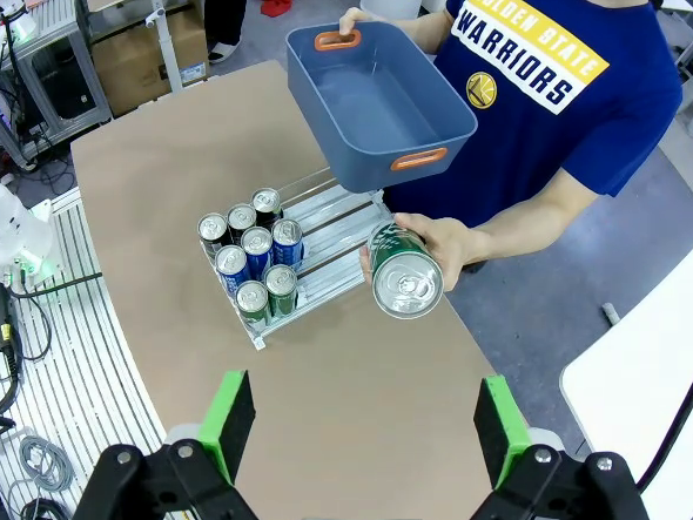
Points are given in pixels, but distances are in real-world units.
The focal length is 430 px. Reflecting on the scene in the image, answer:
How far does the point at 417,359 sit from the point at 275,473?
1.095ft

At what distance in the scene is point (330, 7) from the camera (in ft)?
8.231

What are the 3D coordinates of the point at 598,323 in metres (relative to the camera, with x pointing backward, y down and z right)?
(-1.824, 0.312, 1.248)

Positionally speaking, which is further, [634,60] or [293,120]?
[293,120]

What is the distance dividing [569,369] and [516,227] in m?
0.415

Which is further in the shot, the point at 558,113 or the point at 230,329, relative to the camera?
the point at 230,329

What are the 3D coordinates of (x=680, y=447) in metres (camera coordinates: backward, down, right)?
(-0.748, 0.474, 0.844)

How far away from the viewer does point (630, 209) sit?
2161mm

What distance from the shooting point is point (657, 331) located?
34.29 inches

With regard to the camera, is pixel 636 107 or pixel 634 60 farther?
pixel 636 107

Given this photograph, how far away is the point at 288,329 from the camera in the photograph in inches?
30.36

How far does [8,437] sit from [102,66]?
1.702 metres

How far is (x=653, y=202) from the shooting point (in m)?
2.217

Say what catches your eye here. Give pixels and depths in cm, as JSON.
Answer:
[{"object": "empty blue-grey tub", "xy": [376, 109], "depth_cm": 65.0}]

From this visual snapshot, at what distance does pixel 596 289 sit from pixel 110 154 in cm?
214.4

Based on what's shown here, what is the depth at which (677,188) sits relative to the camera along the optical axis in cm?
231.5

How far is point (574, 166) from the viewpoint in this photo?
583mm

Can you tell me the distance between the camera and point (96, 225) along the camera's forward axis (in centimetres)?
81.0
